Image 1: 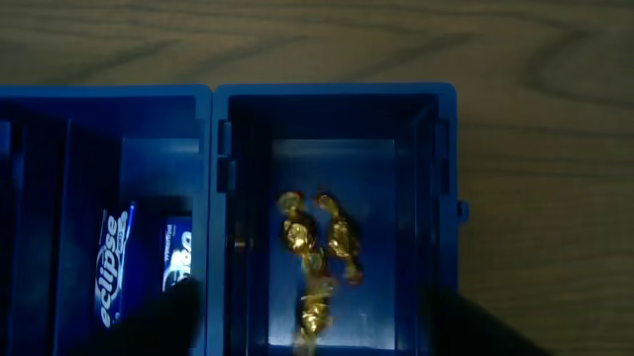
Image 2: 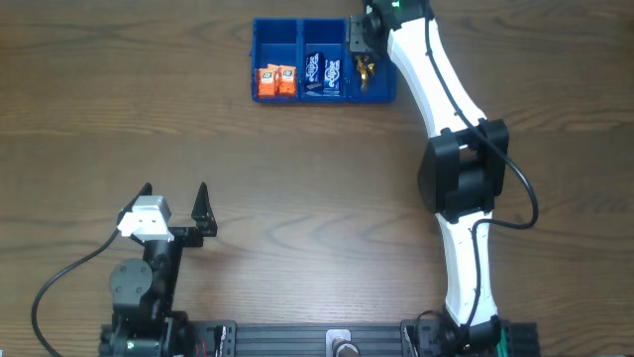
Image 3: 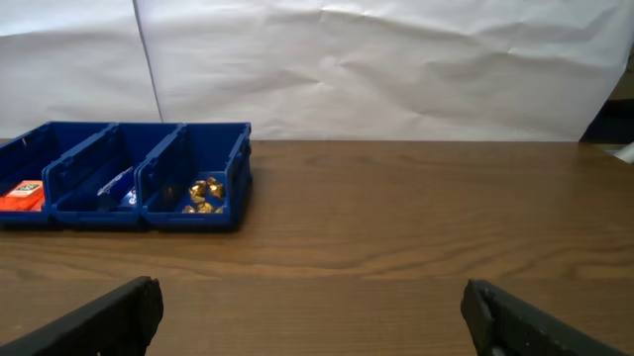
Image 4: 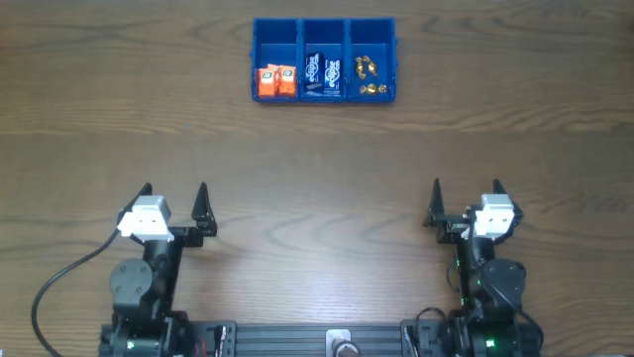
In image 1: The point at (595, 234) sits 20.3 centimeters from the camera.
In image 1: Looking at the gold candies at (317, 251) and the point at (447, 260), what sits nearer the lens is the point at (447, 260).
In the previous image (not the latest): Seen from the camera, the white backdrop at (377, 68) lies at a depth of 50.0 centimeters.
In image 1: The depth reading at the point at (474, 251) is 20.6 centimeters.
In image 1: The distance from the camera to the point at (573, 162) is 20.5 centimeters.
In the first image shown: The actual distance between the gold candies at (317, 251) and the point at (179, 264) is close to 8.3 centimeters.
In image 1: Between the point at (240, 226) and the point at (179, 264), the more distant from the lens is the point at (179, 264).
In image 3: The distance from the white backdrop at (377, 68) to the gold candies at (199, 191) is 31.9 centimeters.
